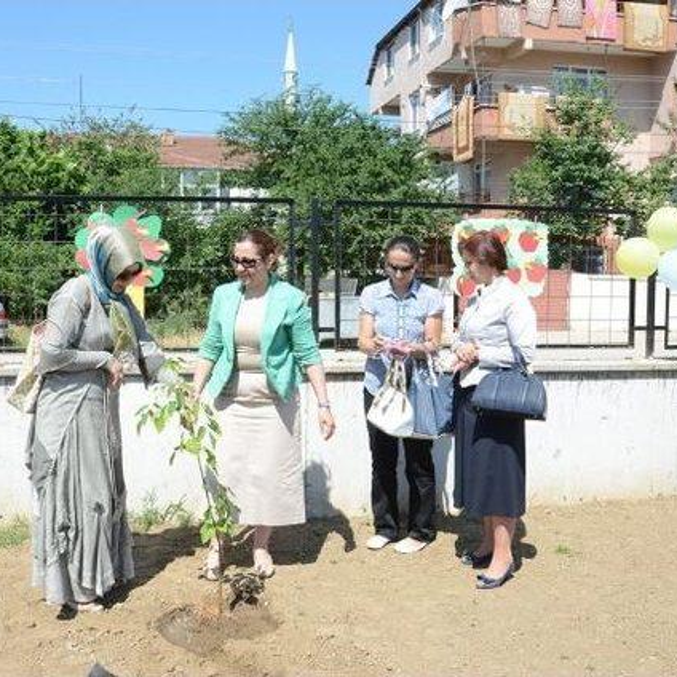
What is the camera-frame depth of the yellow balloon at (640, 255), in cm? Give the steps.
Edges: (614, 257), (659, 257)
True size across the view ≈ 30.1 cm
Size in pixels = 659 - 614 = 45 px
Focal length ≈ 810 px
Depth = focal length · true size / size in pixels = 810 · 30.1 / 45 = 541.8 cm
